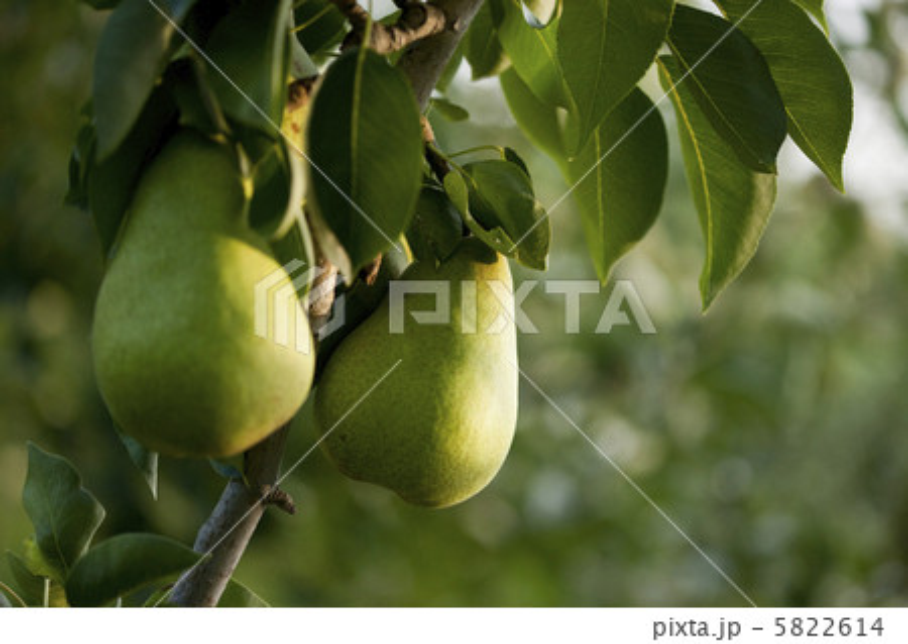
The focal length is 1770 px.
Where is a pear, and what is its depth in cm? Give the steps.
Position in the image: (194, 313)
Endpoints: (178, 136), (206, 455)
Size in the image = √((206 − 178)² + (455 − 136)²) = 320 px
Real size ≈ 9.2 cm
Distance = focal length × real size ÷ size in the image = 1770 × 9.2 ÷ 320 = 50.9 cm
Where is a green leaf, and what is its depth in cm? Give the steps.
Position in the image: (719, 190)
Endpoints: (676, 61), (739, 273)
Size in the image = √((739 − 676)² + (273 − 61)²) = 221 px
Real size ≈ 8.2 cm
Distance = focal length × real size ÷ size in the image = 1770 × 8.2 ÷ 221 = 65.7 cm
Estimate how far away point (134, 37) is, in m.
0.523
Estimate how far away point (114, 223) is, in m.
0.553
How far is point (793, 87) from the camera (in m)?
0.627
